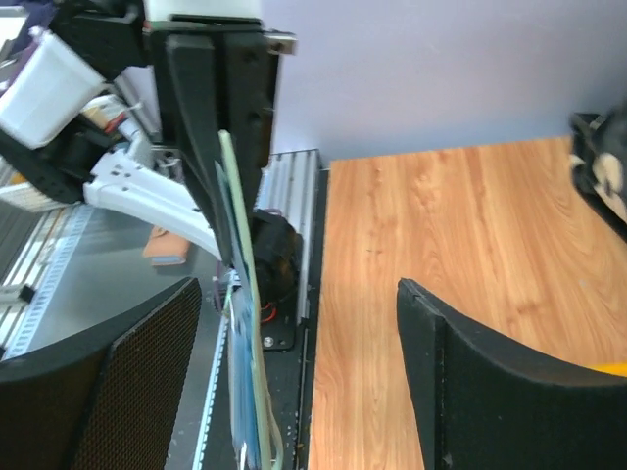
> Quick one: depth of the spot at <302, 128>? I need it in inches.
31.1 inches
> More than 40 inches between the camera and the spot at <330, 380>? Yes or no?
No
> How far off is the spot at <71, 347> from the spot at <330, 380>? I need it in inches.
19.6 inches
> How far away from the viewer does the spot at <133, 84> sit? I need it in inches.
28.6 inches
